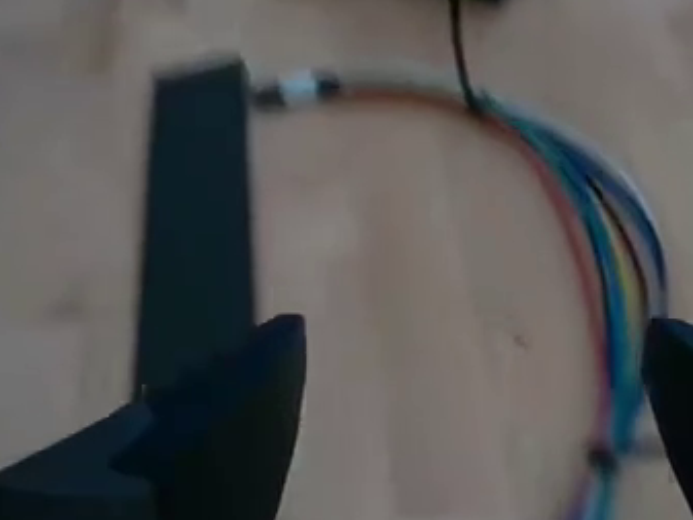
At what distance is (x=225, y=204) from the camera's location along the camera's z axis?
325 mm

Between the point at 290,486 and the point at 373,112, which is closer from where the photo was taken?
the point at 290,486

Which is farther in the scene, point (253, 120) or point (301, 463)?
point (253, 120)

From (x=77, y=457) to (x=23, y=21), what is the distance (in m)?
0.441

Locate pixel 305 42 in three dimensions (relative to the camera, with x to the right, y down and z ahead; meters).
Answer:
(-0.022, -0.123, 0.375)

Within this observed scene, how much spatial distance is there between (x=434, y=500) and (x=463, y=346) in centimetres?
6.0

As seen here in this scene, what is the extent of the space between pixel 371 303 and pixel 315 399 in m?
0.046

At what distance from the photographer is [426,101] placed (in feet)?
1.103

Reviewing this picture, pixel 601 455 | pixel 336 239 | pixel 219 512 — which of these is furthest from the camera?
pixel 336 239

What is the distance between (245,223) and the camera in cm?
31.8

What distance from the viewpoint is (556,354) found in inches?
10.24

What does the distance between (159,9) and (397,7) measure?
149 mm

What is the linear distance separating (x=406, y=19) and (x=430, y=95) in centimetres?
6.0

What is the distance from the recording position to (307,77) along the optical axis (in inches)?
14.19

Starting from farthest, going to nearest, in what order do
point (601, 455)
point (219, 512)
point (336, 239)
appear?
point (336, 239), point (601, 455), point (219, 512)

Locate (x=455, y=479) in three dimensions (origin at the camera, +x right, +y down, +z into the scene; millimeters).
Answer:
(40, 80, 246)

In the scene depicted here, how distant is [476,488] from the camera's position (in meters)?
0.243

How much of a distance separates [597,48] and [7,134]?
32.3 centimetres

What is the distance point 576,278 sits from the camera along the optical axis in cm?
27.4

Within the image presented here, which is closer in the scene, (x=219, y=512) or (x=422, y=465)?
(x=219, y=512)

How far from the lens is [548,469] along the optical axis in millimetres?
241

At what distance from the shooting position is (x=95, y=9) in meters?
0.425

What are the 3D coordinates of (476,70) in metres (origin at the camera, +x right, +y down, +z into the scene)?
(0.068, -0.099, 0.340)
